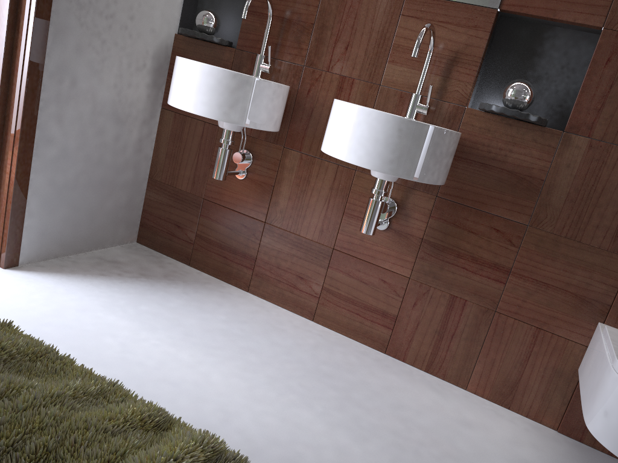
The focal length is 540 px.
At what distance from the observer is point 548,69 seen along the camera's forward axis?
70.6 inches

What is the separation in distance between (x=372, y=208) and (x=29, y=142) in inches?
46.8

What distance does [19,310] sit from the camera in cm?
167

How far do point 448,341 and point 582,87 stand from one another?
3.12 feet

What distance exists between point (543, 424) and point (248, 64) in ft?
5.63

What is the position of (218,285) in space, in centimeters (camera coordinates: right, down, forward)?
(-38, 23, 227)

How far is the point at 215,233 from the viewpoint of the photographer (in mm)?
2307

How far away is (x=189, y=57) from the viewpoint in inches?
88.6

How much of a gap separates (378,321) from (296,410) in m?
0.61

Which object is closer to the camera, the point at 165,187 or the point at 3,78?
the point at 3,78

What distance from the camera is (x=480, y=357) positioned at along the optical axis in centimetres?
189

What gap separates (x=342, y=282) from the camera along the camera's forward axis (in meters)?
2.08

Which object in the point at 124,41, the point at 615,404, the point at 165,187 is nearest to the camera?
the point at 615,404

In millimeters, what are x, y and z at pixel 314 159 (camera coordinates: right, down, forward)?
(20, -279, 2069)

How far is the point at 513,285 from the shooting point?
1815 millimetres

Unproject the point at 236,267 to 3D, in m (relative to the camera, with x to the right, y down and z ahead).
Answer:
(-0.31, 0.15, 2.28)

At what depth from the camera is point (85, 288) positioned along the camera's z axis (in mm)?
1928

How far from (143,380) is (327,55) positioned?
1296 millimetres

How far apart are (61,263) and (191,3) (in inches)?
47.6

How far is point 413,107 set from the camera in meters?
1.82

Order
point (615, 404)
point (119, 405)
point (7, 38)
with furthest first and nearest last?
point (7, 38) → point (615, 404) → point (119, 405)

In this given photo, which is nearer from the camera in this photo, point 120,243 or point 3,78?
point 3,78

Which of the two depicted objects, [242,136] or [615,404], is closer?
[615,404]
